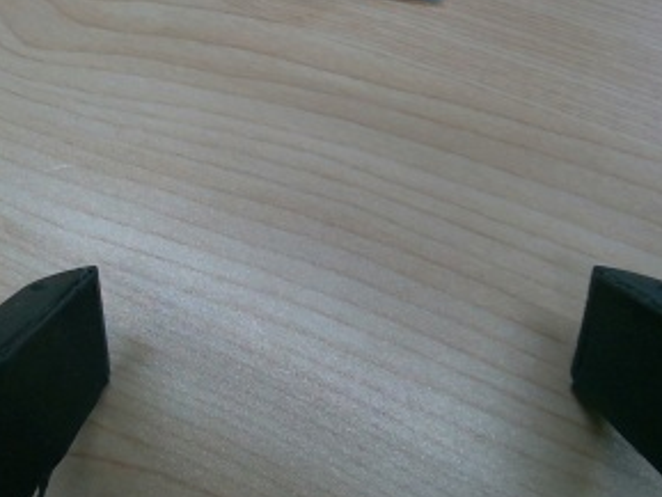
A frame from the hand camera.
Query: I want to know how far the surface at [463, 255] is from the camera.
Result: Close to 0.113 metres.
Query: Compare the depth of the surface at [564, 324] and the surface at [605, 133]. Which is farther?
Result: The surface at [605, 133] lies farther out.
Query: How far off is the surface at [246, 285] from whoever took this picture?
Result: It's 0.107 metres away.
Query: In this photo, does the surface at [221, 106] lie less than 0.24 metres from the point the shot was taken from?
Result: yes
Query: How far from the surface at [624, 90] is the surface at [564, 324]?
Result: My estimate is 0.071 metres.
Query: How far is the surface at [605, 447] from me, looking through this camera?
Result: Close to 0.097 metres.
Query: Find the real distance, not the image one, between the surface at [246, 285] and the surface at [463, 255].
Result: 0.049 metres or so.
